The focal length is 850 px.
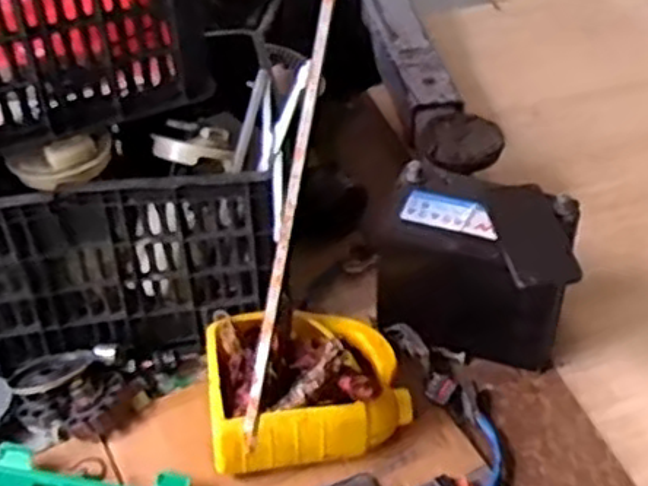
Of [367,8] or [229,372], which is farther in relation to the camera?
[367,8]

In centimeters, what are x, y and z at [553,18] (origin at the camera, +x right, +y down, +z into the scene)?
(53.8, -52.5, 191.2)

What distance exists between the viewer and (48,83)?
1029mm

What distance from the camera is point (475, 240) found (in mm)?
1004

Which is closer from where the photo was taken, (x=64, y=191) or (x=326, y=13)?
(x=326, y=13)

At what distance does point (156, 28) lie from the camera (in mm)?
1037

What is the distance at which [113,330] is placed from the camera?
1137 millimetres

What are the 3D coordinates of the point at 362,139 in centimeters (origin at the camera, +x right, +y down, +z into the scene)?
(7.6, -19.5, 158.9)

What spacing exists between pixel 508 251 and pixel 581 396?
240 mm

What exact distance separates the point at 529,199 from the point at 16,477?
668 mm

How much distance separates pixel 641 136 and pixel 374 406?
2.632 ft

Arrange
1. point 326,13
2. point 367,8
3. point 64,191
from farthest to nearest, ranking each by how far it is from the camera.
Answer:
point 367,8, point 64,191, point 326,13

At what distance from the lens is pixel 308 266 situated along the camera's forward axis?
4.247 ft

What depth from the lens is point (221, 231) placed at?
1.057 meters

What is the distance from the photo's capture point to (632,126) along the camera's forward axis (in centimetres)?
148.1

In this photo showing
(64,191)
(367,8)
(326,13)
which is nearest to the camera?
(326,13)

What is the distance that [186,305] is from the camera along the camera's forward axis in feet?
3.700

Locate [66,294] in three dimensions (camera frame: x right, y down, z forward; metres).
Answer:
(-0.307, 0.059, 1.094)

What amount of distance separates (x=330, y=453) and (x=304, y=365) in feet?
0.336

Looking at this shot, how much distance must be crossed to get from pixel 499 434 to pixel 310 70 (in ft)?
1.656

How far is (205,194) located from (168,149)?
16.5 centimetres

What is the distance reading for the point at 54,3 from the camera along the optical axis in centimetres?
97.0
